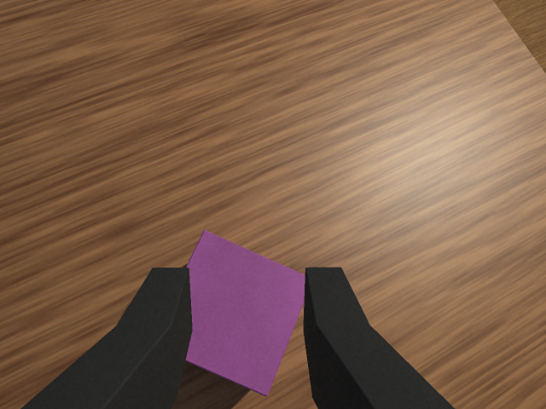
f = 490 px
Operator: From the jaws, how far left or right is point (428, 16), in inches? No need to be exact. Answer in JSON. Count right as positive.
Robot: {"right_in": 5}
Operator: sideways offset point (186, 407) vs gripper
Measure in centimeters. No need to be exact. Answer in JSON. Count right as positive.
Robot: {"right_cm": -4}
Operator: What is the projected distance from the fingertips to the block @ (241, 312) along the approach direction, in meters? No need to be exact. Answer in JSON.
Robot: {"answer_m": 0.09}
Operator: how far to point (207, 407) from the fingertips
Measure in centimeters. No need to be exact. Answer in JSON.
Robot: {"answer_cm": 18}
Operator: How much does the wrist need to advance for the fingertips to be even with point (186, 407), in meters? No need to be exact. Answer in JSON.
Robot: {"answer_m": 0.11}
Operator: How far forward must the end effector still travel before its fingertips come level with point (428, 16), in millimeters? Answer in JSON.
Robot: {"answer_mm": 309}
